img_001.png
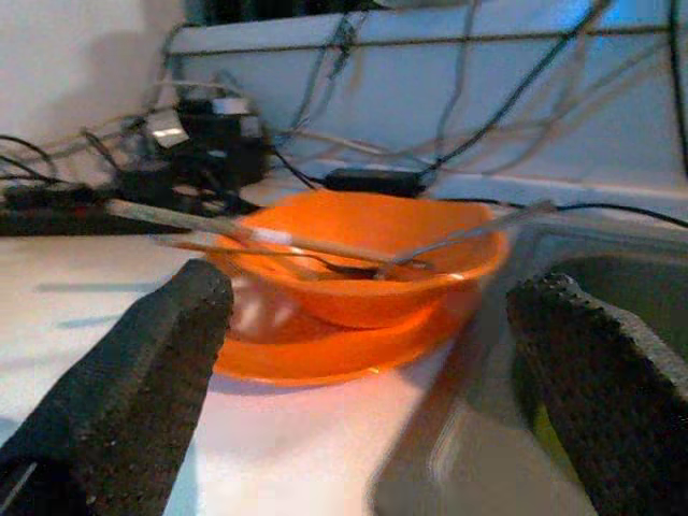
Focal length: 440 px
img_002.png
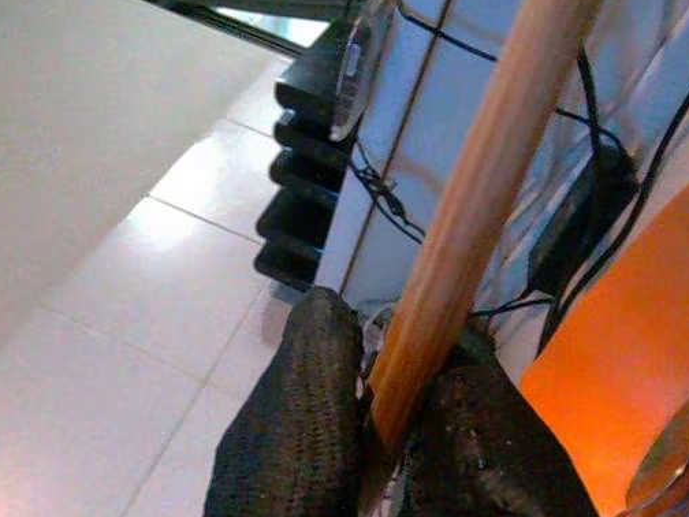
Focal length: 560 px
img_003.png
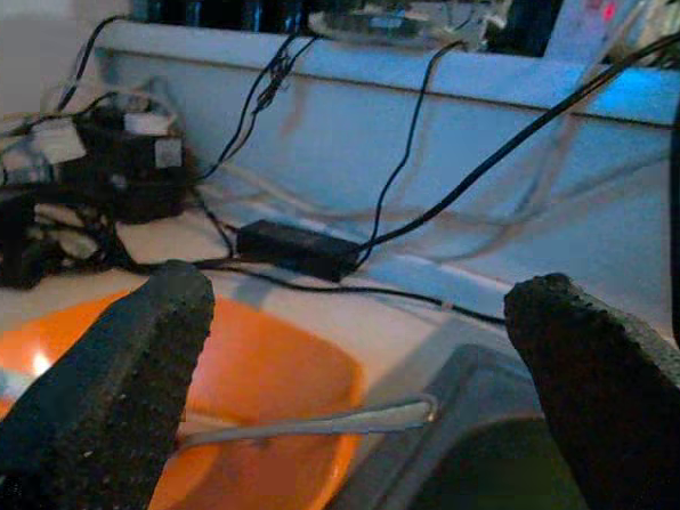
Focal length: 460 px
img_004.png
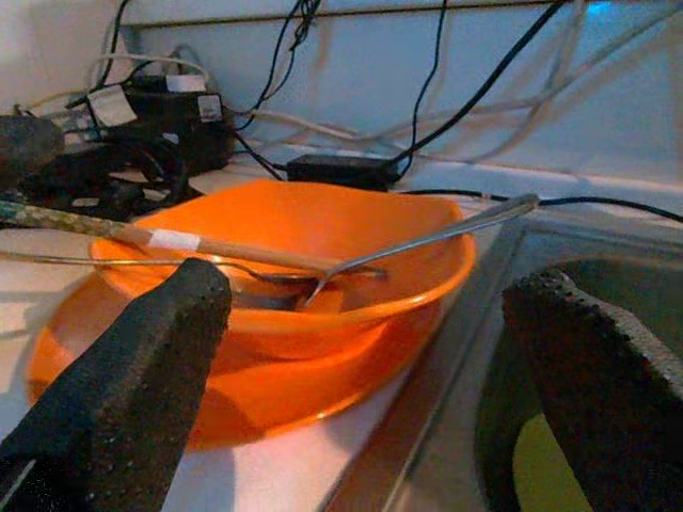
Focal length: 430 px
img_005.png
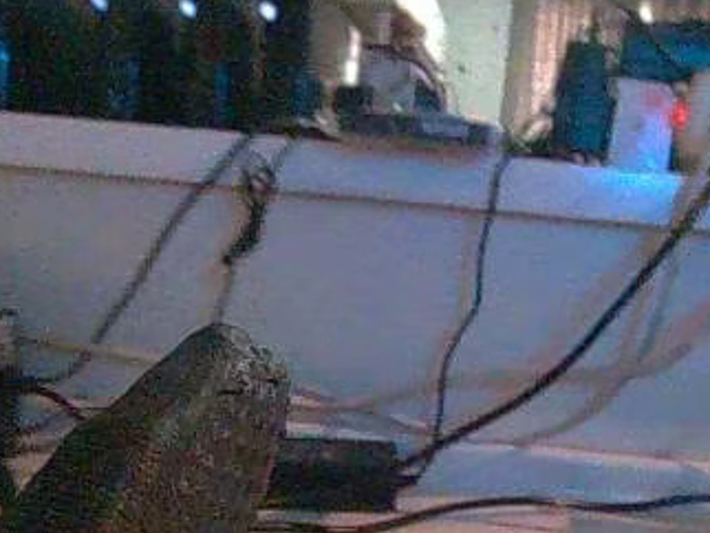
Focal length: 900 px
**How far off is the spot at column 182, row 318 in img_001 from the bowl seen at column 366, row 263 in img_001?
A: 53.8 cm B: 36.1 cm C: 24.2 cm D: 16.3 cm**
C: 24.2 cm

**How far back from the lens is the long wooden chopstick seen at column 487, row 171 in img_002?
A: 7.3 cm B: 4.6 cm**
A: 7.3 cm

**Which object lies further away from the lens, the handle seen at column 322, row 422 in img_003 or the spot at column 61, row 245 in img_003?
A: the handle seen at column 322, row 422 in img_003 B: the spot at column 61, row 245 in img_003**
B: the spot at column 61, row 245 in img_003

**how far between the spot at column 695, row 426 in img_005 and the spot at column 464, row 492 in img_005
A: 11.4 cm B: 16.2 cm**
B: 16.2 cm

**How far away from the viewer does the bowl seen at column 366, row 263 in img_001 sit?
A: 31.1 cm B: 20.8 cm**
A: 31.1 cm

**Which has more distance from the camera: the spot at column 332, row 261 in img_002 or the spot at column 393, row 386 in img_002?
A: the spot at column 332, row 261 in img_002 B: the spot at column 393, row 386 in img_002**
A: the spot at column 332, row 261 in img_002

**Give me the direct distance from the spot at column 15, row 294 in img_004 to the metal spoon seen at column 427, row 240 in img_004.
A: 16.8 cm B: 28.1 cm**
B: 28.1 cm

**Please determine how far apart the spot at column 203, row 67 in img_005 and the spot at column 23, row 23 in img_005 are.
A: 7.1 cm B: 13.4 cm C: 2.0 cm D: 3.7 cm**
B: 13.4 cm

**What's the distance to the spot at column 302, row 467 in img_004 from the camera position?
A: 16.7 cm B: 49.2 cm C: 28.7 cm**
A: 16.7 cm

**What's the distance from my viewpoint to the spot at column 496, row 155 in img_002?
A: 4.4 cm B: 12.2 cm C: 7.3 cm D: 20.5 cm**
C: 7.3 cm

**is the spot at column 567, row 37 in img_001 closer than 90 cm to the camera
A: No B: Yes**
B: Yes

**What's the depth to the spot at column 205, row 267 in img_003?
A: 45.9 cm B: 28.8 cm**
A: 45.9 cm

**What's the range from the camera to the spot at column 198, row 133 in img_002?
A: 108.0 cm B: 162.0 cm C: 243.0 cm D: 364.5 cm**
A: 108.0 cm

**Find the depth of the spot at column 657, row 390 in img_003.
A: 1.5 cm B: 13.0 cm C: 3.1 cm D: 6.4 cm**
D: 6.4 cm

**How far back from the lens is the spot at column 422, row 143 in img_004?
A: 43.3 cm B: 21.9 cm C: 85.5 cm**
A: 43.3 cm

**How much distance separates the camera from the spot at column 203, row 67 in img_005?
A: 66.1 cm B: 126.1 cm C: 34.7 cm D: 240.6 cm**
A: 66.1 cm

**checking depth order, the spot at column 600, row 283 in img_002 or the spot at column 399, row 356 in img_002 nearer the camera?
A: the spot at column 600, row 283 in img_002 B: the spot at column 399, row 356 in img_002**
B: the spot at column 399, row 356 in img_002

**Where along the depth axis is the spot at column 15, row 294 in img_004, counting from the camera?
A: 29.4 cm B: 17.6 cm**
A: 29.4 cm

